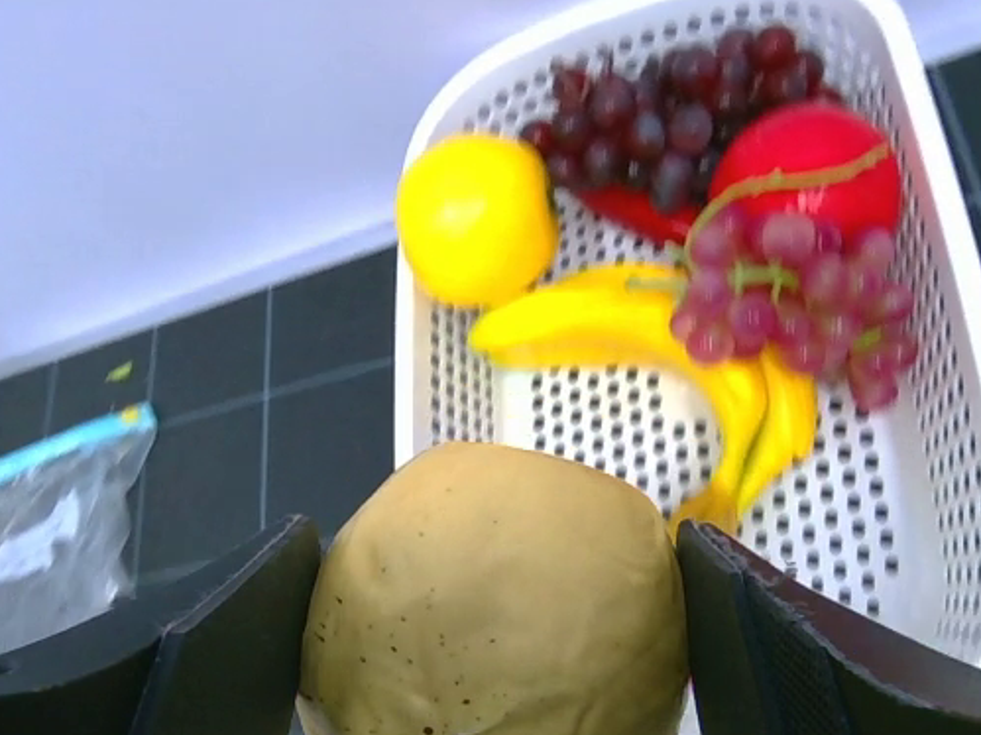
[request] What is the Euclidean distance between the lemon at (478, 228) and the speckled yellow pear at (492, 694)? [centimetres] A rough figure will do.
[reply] Approximately 26 cm
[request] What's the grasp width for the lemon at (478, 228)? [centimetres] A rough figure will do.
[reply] Approximately 7 cm
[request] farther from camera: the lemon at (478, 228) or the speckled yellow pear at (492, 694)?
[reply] The lemon
